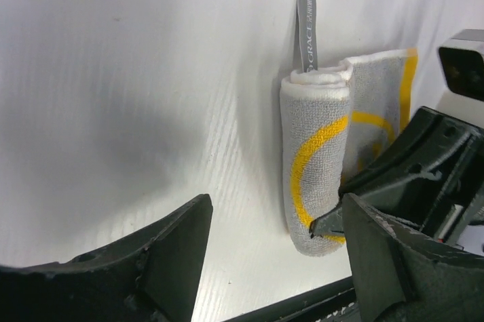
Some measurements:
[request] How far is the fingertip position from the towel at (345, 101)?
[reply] 6.9 centimeters, roughly.
